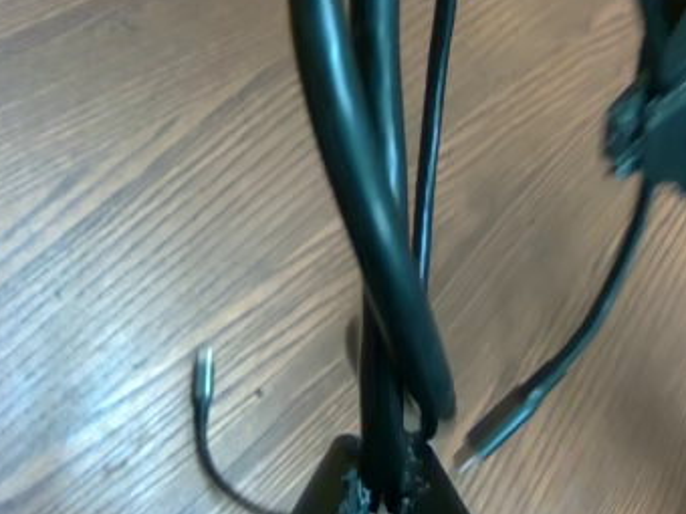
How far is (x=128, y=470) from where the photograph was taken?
1.190 ft

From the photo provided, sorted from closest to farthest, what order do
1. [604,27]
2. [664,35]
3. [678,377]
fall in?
[664,35] < [678,377] < [604,27]

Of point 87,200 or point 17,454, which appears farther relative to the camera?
point 87,200

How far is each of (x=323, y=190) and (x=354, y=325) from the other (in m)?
0.099

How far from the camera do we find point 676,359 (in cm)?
55.1

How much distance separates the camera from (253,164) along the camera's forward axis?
0.453 meters

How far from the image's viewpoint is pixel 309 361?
0.422 m

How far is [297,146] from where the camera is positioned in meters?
0.472

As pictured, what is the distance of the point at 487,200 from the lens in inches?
20.70

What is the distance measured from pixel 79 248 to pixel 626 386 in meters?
0.417

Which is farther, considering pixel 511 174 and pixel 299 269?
pixel 511 174

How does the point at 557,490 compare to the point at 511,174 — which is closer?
the point at 557,490

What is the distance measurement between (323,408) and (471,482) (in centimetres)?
11.5

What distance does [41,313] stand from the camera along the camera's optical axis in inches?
14.65

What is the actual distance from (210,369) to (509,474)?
21.8cm

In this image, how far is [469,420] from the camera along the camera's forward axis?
453 millimetres

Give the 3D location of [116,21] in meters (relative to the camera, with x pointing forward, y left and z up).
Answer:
(0.449, 0.152, 0.159)

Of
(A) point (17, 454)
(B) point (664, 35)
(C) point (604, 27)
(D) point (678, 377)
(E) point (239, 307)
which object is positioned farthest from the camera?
(C) point (604, 27)

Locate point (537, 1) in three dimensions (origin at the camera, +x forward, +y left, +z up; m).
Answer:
(0.641, -0.197, 0.259)

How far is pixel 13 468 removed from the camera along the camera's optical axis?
343 millimetres

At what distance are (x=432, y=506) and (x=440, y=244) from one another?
16.85 inches

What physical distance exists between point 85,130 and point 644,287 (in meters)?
0.464

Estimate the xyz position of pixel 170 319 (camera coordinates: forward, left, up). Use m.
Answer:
(0.398, 0.101, -0.037)
